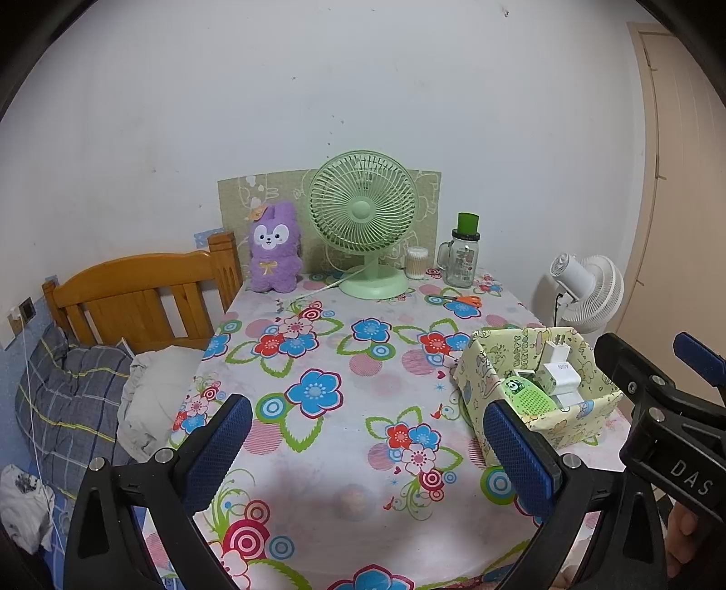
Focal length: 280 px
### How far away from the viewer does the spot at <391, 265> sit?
30.7 inches

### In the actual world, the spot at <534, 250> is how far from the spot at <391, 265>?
20.4 inches

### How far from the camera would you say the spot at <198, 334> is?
30.2 inches

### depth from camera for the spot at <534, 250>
32.2 inches

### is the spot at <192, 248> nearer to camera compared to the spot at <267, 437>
no

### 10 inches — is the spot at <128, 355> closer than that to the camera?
no

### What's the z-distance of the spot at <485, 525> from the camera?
8.4 inches

